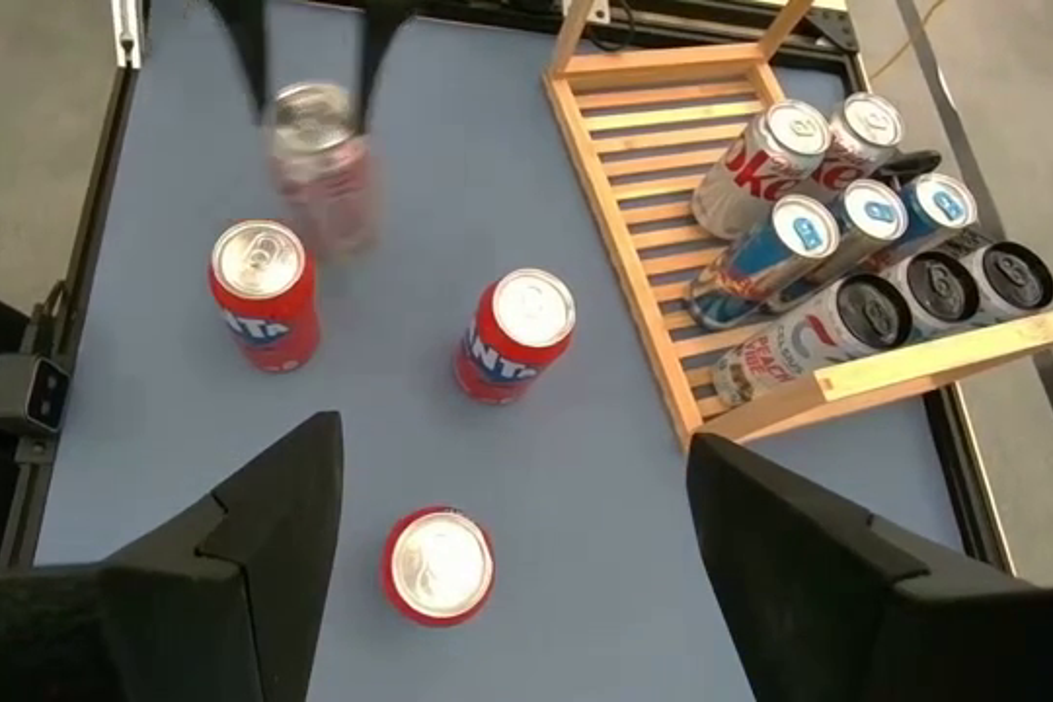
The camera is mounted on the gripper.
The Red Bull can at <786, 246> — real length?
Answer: 13.5 cm
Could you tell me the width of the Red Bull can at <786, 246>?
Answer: 4.6 cm
